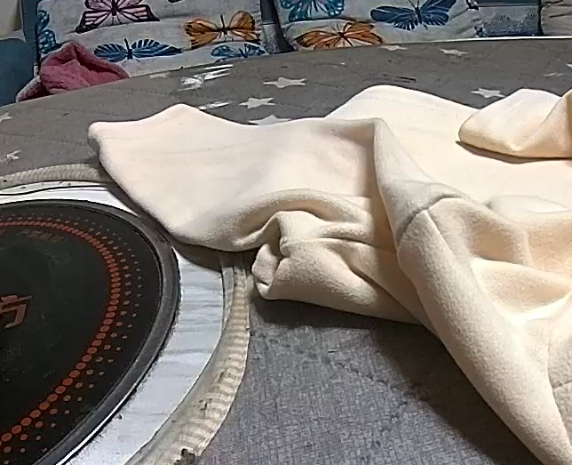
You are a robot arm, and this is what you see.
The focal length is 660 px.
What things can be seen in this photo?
Cream garment, grey star-print cover, round black plate, butterfly-print cushions, reddish cloth
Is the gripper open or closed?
Can't tell, no gripper is visible
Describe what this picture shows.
A cream-coloured garment lies crumpled on a grey star-print cover beside a round black plate with red dots, with butterfly-print cushions and a reddish cloth behind.
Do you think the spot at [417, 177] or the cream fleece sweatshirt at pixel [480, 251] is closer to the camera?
cream fleece sweatshirt at pixel [480, 251]
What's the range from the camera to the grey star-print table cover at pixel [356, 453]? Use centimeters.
15.9
